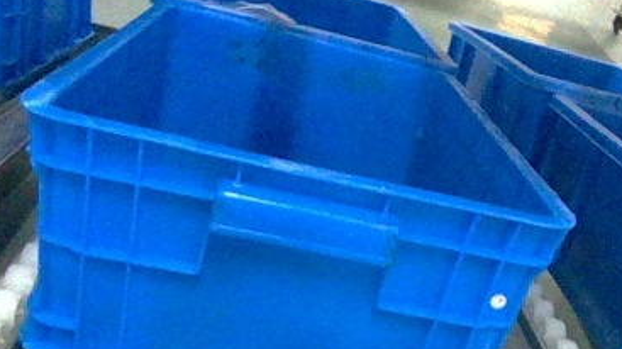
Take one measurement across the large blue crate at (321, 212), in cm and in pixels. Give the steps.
True span: about 29.7 cm
Edge pixels: (35, 168), (556, 249)
Apparent span = sqrt((556 - 35)^2 + (249 - 168)^2) = 527 px
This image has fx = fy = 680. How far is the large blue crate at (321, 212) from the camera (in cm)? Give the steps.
Depth = focal length * true span / apparent span = 680 * 29.7 / 527 = 38.3 cm
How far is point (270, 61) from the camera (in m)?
0.743
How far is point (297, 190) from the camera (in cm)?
37.3
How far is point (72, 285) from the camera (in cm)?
40.1
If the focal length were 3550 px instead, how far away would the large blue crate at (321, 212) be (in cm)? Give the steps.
Depth = focal length * true span / apparent span = 3550 * 29.7 / 527 = 200.1 cm
